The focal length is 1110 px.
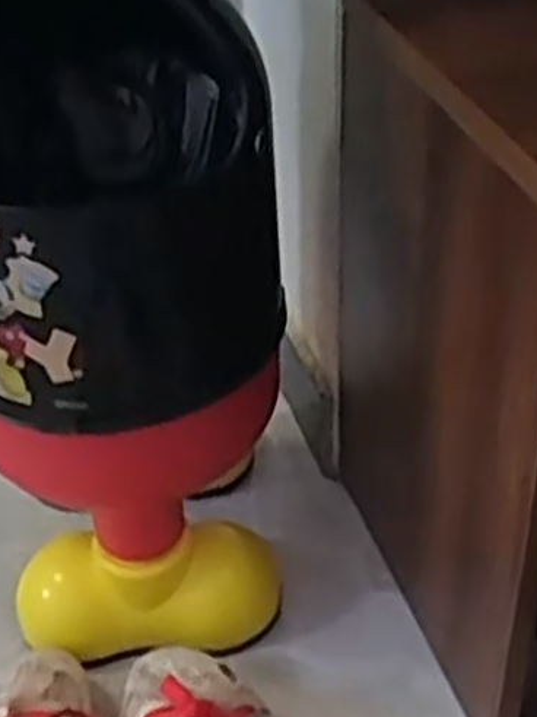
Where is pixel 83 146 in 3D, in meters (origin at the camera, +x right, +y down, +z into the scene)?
(-0.134, -0.155, 0.818)

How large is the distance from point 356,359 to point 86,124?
27.5 cm

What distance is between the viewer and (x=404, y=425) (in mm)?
802

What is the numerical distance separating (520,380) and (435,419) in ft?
0.52

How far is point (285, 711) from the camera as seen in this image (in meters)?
0.81

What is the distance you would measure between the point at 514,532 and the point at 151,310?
281 millimetres

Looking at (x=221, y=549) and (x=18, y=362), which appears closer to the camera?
(x=18, y=362)

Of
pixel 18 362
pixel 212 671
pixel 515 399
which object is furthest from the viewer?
pixel 212 671

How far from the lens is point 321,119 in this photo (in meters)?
0.82

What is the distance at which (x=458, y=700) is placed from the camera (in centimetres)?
80.2

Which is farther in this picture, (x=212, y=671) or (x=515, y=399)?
(x=212, y=671)

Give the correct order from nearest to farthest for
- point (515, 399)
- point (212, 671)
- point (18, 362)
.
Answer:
point (515, 399) < point (18, 362) < point (212, 671)

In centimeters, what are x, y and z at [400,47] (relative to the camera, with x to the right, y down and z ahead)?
(7.7, -18.2, 63.9)

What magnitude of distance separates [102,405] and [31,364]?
0.10 meters

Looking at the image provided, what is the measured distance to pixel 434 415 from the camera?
0.75m

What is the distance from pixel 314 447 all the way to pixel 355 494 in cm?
8.0

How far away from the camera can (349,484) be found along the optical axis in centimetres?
95.9

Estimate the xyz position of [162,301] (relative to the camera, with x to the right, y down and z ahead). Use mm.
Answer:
(-70, -39, 750)

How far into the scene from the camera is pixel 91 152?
2.667 ft

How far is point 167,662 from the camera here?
0.77 meters

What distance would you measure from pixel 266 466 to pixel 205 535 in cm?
21.4

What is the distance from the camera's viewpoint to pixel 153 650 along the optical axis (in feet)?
2.63
